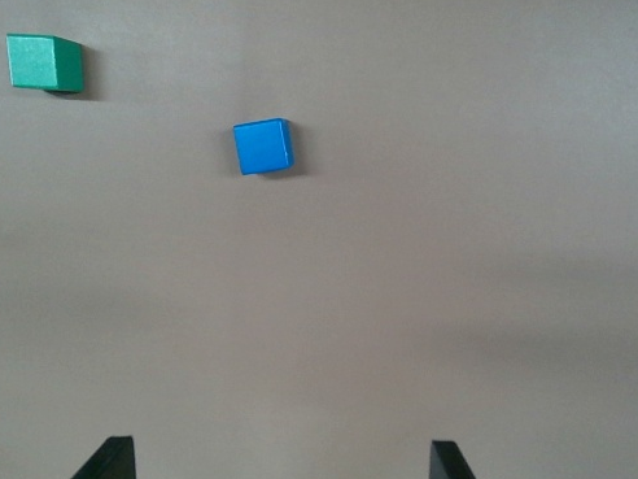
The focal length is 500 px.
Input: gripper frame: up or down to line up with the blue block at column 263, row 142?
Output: It's up in the gripper's frame.
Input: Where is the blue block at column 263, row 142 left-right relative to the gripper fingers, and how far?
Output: I'd say 4.3 centimeters left.
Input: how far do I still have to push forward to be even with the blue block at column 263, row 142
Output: It's 35.6 centimeters.
